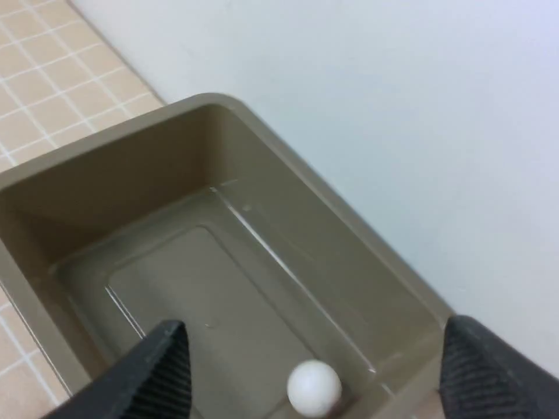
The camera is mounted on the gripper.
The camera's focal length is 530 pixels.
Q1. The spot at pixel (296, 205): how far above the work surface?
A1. 7.1cm.

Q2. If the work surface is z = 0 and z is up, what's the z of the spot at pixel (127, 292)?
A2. 0.0cm.

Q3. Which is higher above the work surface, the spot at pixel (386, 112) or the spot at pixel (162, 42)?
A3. The spot at pixel (386, 112).

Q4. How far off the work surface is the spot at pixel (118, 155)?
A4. 7.2cm.

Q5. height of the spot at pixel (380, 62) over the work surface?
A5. 21.7cm.

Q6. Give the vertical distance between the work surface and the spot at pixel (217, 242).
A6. 0.0cm.

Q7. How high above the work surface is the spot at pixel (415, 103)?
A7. 21.0cm.

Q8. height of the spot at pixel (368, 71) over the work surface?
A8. 20.6cm.

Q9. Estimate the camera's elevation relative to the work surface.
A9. 40.3cm.

